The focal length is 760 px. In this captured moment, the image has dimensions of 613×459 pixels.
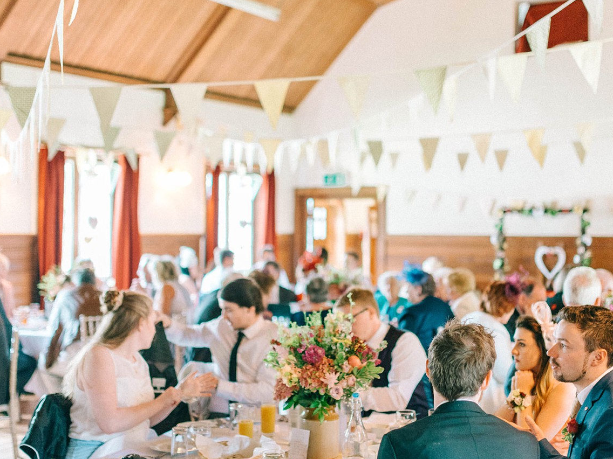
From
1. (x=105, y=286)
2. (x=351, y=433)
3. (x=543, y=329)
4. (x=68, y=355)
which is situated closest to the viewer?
(x=351, y=433)

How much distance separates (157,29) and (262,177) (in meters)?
3.35

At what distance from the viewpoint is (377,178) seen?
11913mm

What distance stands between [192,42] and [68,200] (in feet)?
8.72

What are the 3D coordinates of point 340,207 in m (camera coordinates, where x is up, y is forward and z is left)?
(0.48, 16.43, -0.74)

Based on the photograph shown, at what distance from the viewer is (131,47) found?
969 cm

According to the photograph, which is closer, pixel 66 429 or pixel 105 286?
pixel 66 429

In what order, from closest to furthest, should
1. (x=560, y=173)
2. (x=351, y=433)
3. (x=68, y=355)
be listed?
1. (x=351, y=433)
2. (x=68, y=355)
3. (x=560, y=173)

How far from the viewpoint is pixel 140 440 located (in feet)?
10.1

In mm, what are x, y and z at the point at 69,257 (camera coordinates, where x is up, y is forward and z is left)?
(-341, 9544, 2914)

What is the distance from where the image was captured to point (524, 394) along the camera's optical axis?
297 cm

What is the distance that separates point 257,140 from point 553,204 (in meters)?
4.46

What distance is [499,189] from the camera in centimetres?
1085

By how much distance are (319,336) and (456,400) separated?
0.81 metres

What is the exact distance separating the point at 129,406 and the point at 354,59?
957 centimetres

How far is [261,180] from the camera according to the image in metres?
12.3

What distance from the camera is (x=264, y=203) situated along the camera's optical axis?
12.3m

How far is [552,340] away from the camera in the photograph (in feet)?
10.3

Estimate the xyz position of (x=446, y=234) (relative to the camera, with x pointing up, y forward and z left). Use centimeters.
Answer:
(-7, 1129, -209)

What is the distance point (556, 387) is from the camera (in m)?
2.96

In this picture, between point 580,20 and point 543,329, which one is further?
point 580,20

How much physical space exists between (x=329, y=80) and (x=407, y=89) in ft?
4.28

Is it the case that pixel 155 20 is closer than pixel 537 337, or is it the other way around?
pixel 537 337
